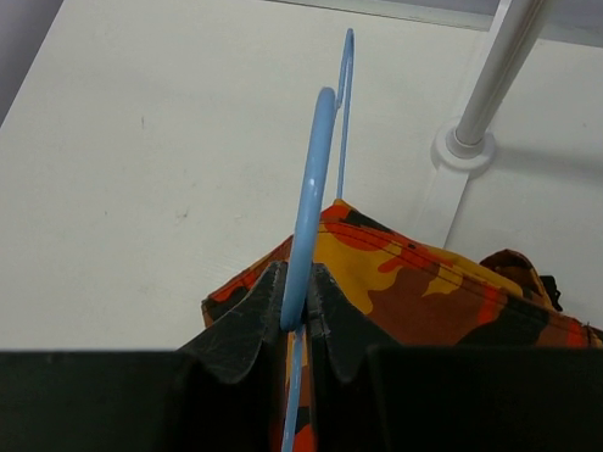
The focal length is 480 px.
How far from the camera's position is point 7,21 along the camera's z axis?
60.2cm

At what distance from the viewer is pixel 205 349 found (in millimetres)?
82

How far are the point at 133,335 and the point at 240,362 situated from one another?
456 millimetres

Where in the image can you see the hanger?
[311,177]

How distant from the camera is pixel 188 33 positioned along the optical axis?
0.584 metres

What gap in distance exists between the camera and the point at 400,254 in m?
0.300

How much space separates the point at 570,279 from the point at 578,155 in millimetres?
122

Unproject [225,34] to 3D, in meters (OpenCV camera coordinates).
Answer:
(-0.092, -0.233, 0.573)

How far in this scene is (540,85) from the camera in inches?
19.13

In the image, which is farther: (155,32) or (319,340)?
(155,32)

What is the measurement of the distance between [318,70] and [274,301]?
468 millimetres

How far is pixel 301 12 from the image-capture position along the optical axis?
1.845ft

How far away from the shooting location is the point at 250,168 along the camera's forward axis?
1.701 feet

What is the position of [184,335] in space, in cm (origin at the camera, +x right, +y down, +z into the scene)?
(-11.7, 10.9, 48.1)

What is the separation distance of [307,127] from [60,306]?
329mm

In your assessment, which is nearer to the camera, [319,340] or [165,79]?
[319,340]

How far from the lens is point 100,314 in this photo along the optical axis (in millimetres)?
503

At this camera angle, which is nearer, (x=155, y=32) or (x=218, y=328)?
(x=218, y=328)
